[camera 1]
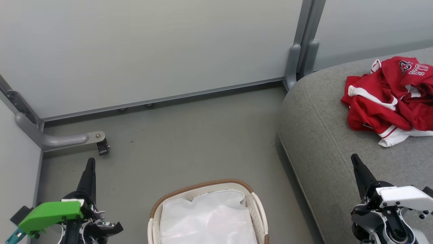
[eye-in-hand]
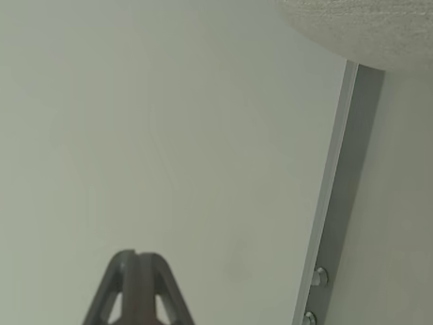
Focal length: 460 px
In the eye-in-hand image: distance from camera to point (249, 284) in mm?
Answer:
864
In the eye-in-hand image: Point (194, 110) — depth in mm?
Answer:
737
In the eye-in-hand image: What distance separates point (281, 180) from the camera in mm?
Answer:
816
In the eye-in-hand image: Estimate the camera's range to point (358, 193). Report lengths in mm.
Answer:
890
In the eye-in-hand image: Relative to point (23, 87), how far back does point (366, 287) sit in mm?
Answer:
190
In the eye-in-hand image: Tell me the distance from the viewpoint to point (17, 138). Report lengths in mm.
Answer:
668
